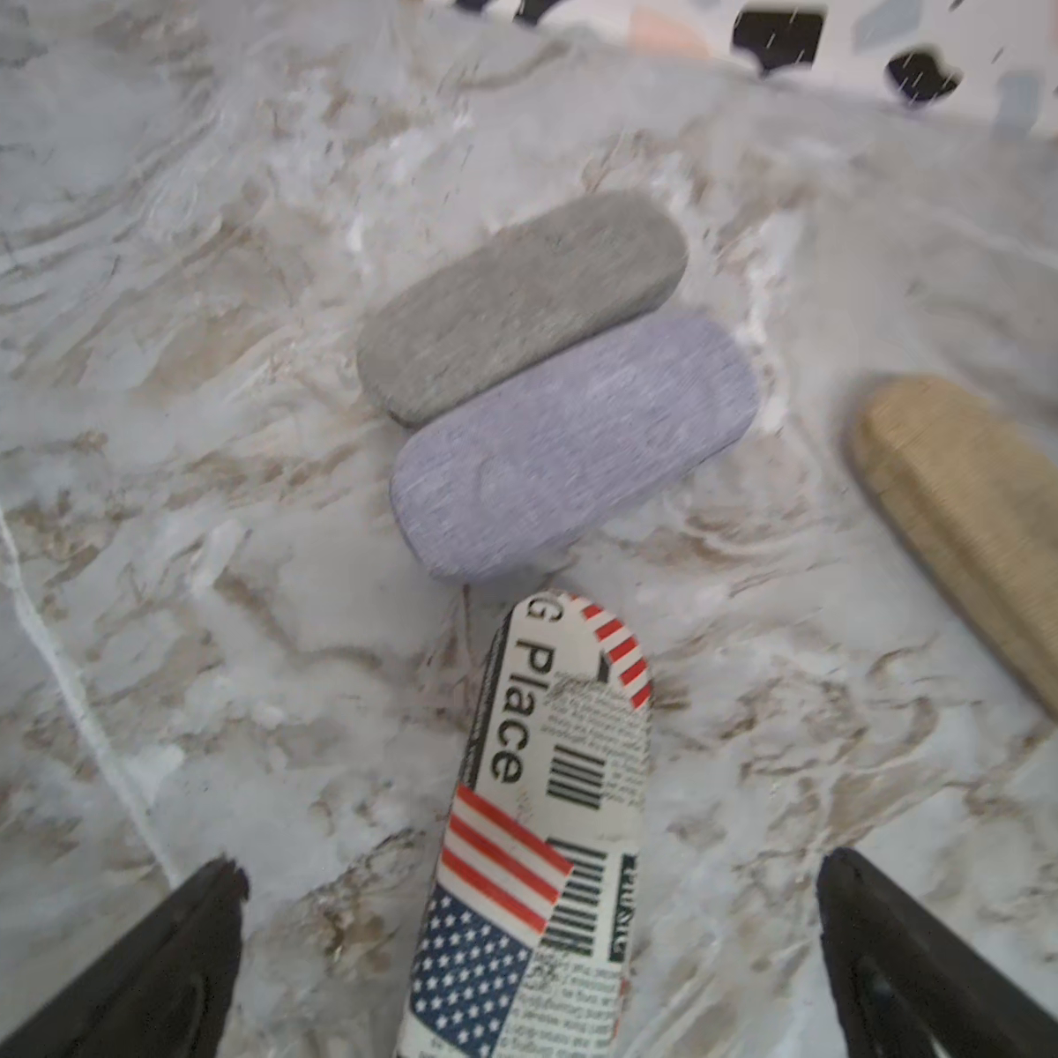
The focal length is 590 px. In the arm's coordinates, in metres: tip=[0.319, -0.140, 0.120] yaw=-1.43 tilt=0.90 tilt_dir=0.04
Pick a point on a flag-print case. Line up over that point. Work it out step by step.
Flag-print case: at (516, 986)
Going straight down, the gripper lands at: (493, 864)
Error right in the picture ≈ 0.007 m
Error up in the picture ≈ -0.028 m
Picture right, in the arm's axes = (cos(yaw), sin(yaw)) = (cos(-1.43), sin(-1.43)) = (0.140, -0.990)
Picture up, in the arm's axes = (-sin(yaw), cos(yaw)) = (0.990, 0.140)
Move = error right × picture right + error up × picture up = 0.007 × (0.140, -0.990) + (-0.028) × (0.990, 0.140) = (-0.027, -0.011) m
New position = tip + move = (0.319, -0.140) + (-0.027, -0.011) = (0.292, -0.151) m
Distance to move = √((-0.027)² + (-0.011)²) = 0.029 m
Lined up before the move (within 0.02 m)? 0.029 ≥ 0.02, so no
